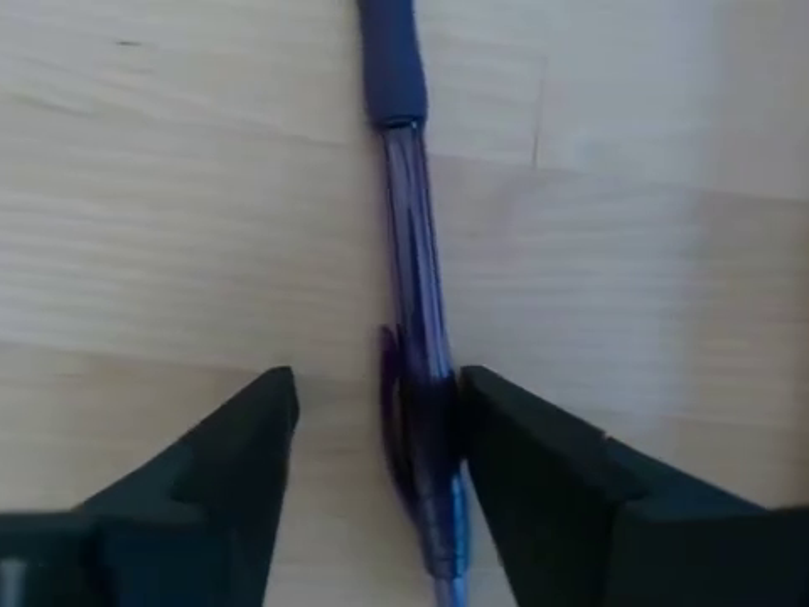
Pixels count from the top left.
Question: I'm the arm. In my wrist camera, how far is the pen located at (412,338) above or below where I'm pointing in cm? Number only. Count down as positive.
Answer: -1.5

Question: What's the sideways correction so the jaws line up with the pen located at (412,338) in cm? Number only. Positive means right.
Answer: 0.4

